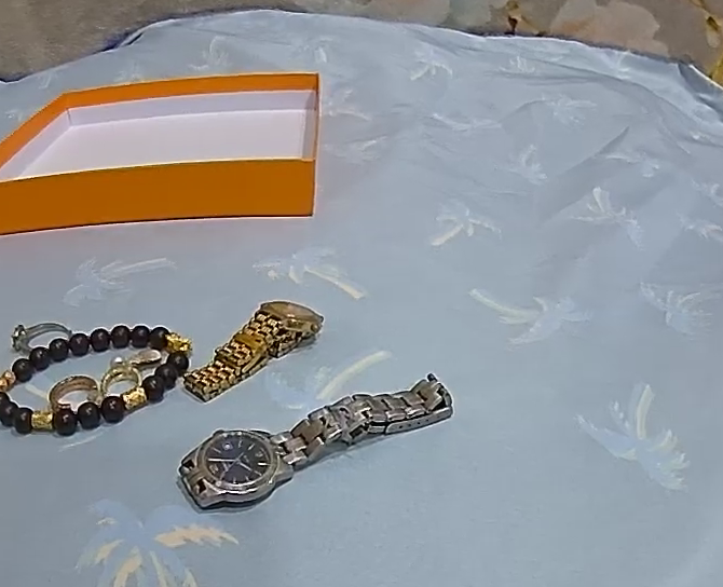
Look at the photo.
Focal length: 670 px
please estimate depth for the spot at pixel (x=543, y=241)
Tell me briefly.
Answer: 333 mm.
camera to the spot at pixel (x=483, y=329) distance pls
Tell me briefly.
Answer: Roughly 258 mm.
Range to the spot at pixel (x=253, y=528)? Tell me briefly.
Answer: About 167 mm.
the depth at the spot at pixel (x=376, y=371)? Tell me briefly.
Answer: Around 230 mm.
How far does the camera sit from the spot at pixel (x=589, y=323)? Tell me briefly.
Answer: 267 mm from the camera.
